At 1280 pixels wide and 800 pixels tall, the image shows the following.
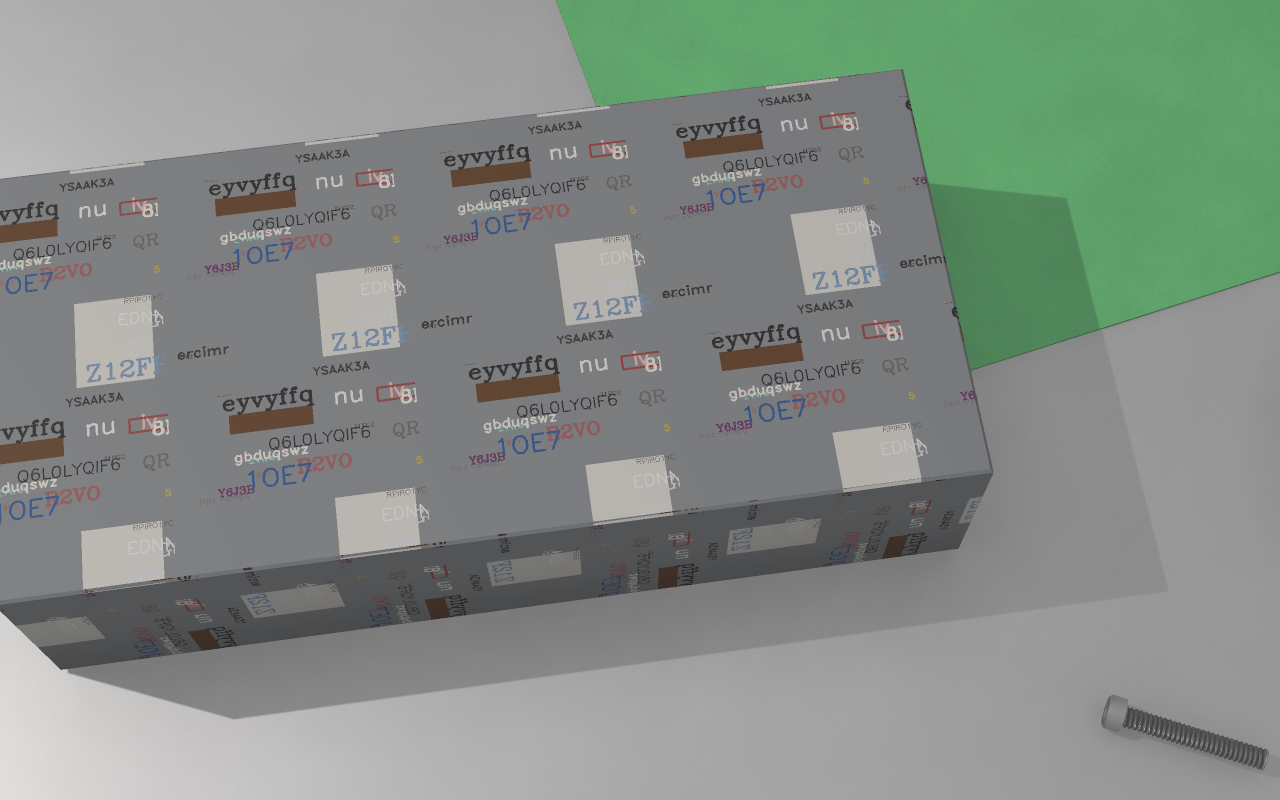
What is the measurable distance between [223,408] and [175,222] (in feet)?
0.184

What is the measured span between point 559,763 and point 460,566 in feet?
0.213

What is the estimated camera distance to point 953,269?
583 millimetres

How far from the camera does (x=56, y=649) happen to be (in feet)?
1.701

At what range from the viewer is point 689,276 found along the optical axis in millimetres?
514

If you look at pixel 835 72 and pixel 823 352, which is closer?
pixel 823 352

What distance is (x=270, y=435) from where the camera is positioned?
49.7 cm

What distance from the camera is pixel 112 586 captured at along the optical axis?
48.1 centimetres

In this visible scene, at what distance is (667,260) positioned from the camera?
0.516 meters

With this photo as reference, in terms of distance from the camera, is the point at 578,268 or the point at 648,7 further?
the point at 648,7

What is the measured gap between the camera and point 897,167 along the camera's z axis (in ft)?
1.727

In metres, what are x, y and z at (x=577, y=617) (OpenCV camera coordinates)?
(-0.017, 0.060, 0.543)

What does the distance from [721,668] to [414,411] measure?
0.370ft

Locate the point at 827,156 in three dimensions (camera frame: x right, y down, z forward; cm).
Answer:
(5.0, -6.5, 52.8)

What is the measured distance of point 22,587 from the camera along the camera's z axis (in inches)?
18.94

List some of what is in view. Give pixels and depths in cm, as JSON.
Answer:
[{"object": "box", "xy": [476, 369], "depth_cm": 50.4}]

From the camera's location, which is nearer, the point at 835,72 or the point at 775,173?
the point at 775,173

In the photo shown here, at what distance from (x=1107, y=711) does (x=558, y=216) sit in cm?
19.7
